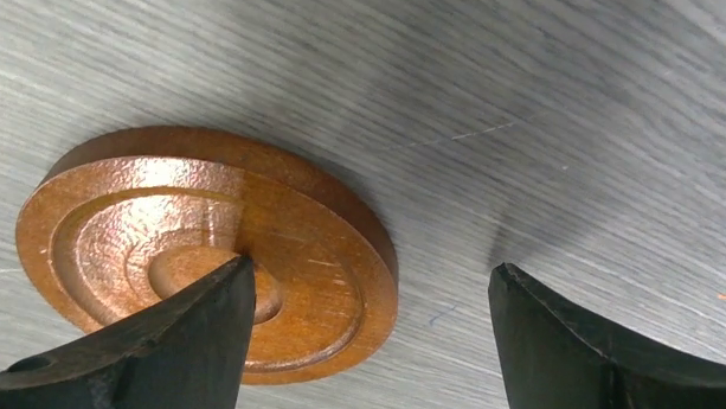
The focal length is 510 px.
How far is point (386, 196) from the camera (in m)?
0.134
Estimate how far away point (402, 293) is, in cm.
16.5
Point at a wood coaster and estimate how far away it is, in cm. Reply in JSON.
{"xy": [162, 199], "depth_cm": 12.8}
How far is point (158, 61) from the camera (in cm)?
11.0
